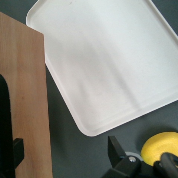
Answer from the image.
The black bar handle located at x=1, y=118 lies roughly 0.076 m from the fingertips.
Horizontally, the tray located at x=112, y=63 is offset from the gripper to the right.
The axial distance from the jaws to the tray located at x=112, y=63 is 0.177 m.
